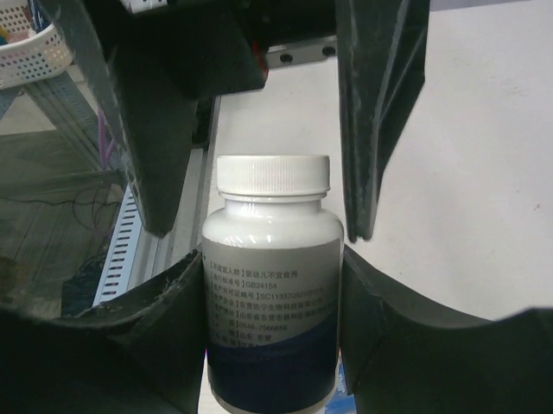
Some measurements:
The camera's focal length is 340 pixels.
depth from camera for the blue strip near x=287, y=375
1. 101 mm
2. 71 mm
1.
Please, the length of the cap near x=262, y=176?
1. 36 mm
2. 73 mm
3. 147 mm
1.
Estimate how far from the lens the cap near x=262, y=176 is.
1. 158 mm
2. 100 mm
3. 250 mm
4. 63 mm
2.
I'd like to know the width of the cap near x=262, y=176.
12 mm
Tell me how far it is between the blue strip near x=287, y=375 and the bottle near x=273, y=246.
1. 16 mm
2. 41 mm
3. 26 mm
2.
